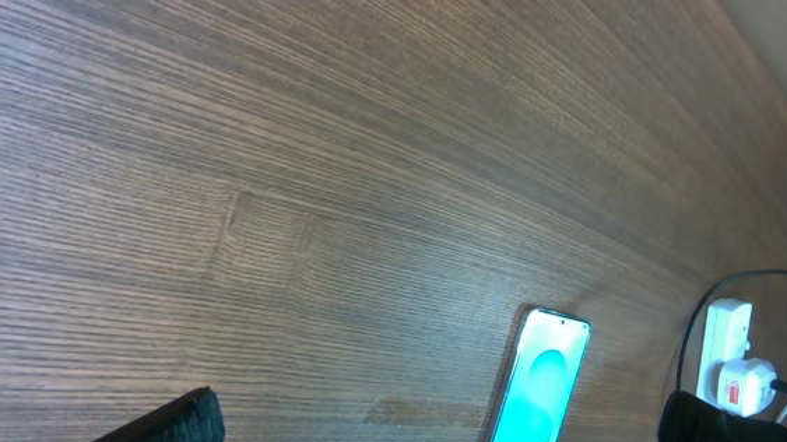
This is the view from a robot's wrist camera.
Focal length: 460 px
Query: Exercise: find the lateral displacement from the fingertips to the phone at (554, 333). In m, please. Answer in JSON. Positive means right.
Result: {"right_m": 0.076}
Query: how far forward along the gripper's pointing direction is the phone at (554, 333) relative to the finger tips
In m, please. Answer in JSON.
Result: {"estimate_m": 0.195}
